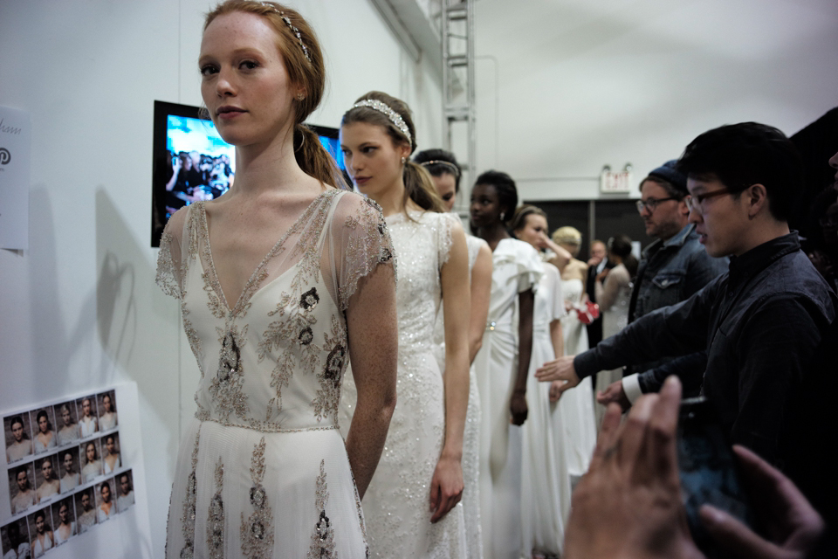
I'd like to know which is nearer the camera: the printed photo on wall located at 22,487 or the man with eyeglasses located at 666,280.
the printed photo on wall
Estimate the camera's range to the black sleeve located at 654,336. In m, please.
1.9 metres
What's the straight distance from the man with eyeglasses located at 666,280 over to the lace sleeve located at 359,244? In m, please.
1.6 metres
